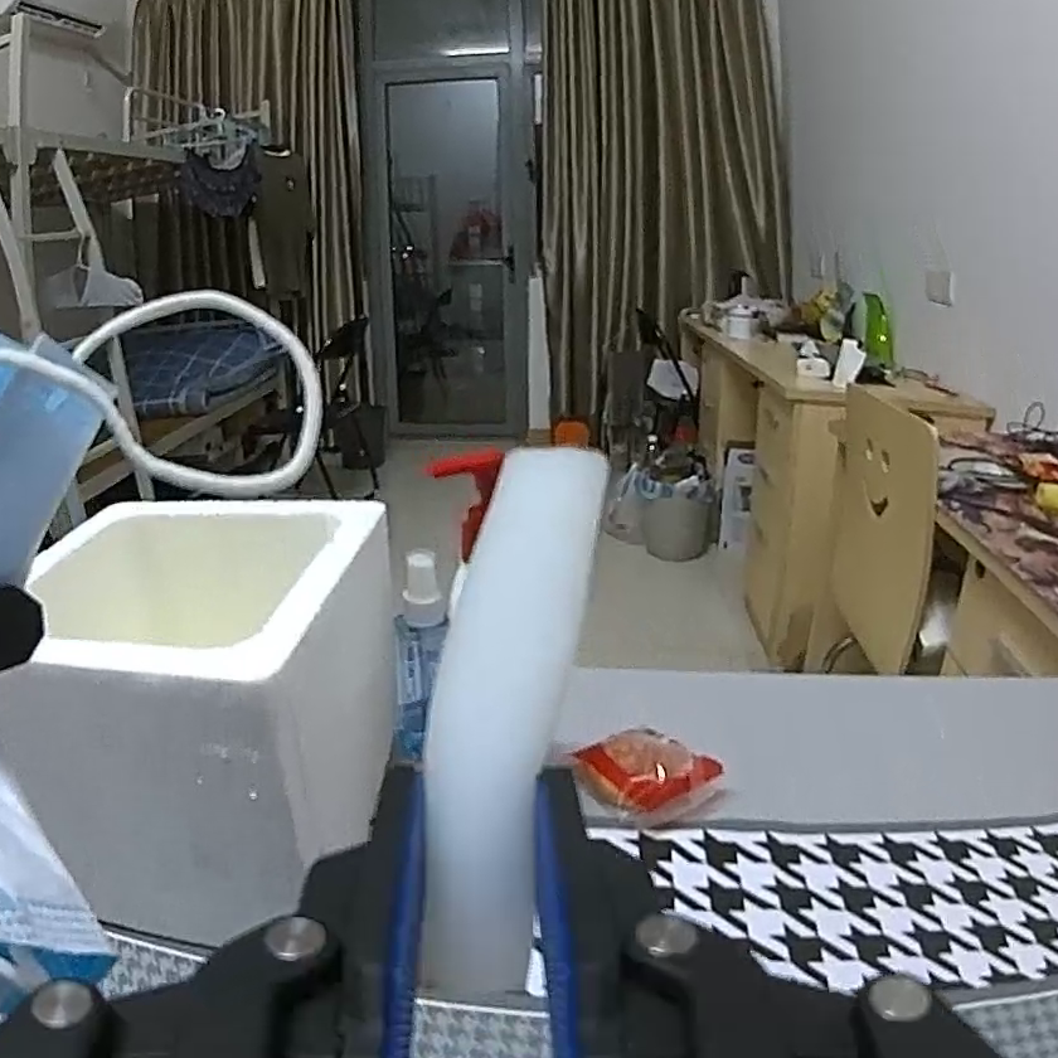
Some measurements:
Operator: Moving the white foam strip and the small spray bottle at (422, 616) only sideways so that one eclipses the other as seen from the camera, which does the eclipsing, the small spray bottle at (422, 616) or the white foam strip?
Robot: the white foam strip
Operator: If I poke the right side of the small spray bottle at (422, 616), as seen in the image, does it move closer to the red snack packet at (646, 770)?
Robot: no
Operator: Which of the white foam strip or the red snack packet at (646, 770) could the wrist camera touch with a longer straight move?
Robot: the red snack packet
